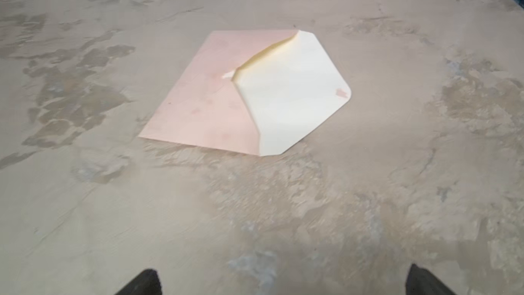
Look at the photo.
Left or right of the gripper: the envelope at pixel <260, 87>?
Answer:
Left.
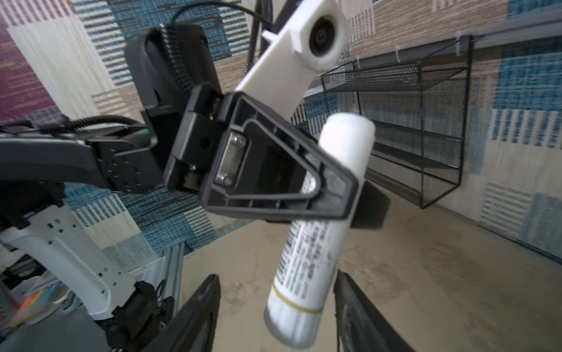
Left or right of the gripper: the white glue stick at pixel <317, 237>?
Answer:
Right.
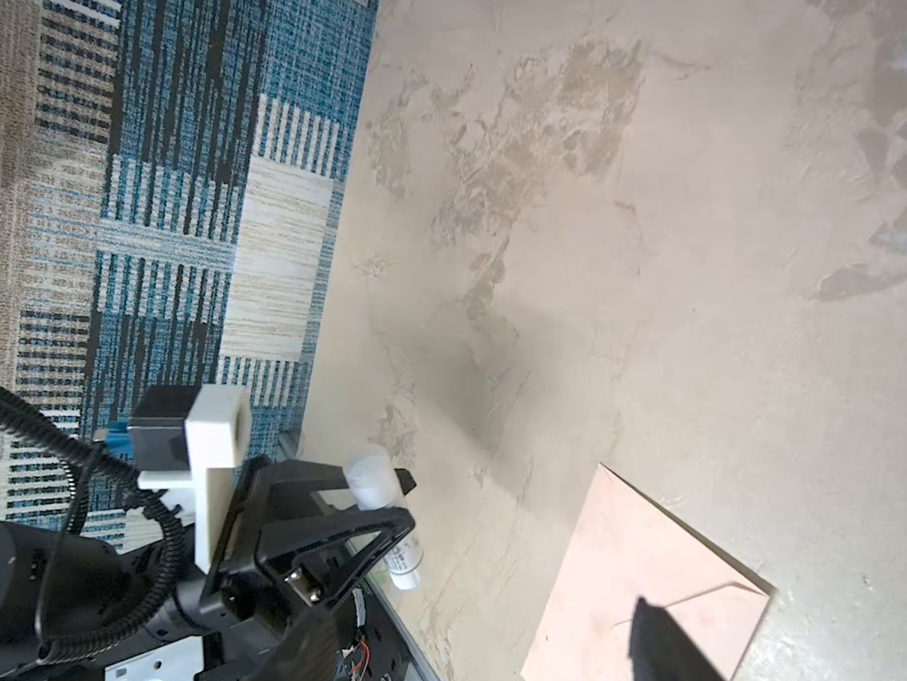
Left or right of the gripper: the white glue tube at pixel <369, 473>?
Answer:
Left.
